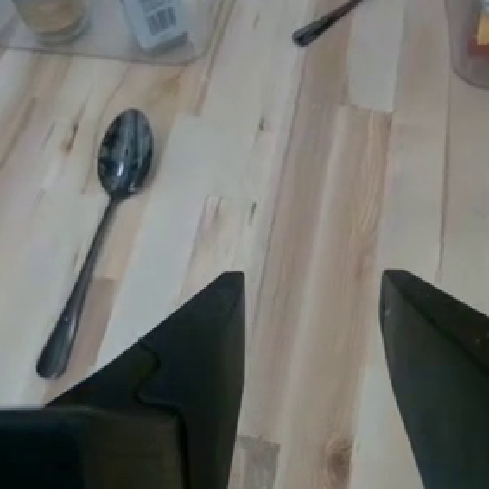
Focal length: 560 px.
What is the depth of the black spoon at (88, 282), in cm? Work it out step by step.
Physical size ≈ 19.9 cm
Edges: (61, 376), (139, 110)
Size in pixels = √((139 − 61)² + (376 − 110)²) = 277 px
Depth = focal length × physical size ÷ size in pixels = 560 × 19.9 ÷ 277 = 40.2 cm
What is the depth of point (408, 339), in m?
0.09
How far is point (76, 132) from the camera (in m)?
0.47
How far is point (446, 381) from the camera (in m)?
0.08
